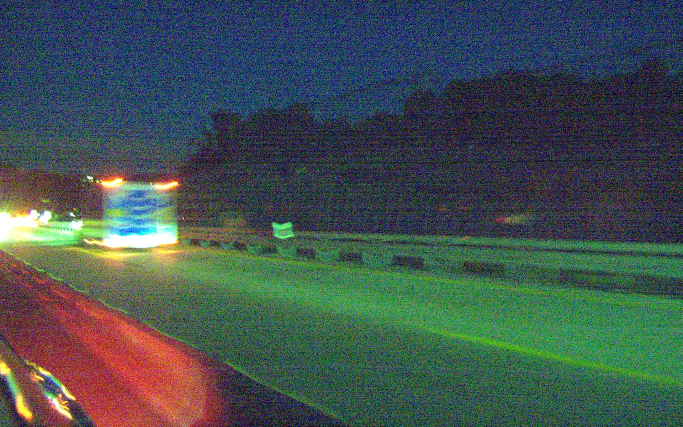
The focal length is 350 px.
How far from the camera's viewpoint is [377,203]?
64.4m

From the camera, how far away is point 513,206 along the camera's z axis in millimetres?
49222

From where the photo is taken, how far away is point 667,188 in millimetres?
47049

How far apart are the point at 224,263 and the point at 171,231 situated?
392cm

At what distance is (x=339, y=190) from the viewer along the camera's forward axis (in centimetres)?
7107

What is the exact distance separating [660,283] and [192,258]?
13322mm

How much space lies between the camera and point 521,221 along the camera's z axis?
4881 cm

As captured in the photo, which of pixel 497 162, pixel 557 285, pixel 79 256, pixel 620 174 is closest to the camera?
pixel 557 285

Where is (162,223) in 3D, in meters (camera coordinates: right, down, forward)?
(-6.70, 0.43, 13.65)

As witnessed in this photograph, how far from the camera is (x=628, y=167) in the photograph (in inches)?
2285

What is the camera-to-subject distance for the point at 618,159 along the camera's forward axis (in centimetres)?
6109

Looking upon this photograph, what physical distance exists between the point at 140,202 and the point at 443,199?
49328 mm

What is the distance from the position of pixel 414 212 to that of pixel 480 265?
1997 inches

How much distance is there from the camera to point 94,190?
15.5 meters

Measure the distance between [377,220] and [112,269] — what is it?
55.5 meters

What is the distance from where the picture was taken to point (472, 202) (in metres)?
52.9

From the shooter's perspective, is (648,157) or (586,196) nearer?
(586,196)

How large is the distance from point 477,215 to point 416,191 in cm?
1045

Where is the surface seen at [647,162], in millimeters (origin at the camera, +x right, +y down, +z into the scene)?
(50741, -7806, 57756)

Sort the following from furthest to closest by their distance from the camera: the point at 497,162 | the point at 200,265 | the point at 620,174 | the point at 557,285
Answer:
the point at 497,162
the point at 620,174
the point at 200,265
the point at 557,285

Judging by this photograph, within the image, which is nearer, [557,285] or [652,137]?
[557,285]

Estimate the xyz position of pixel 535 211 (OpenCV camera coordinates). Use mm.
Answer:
(26872, -58, 47852)
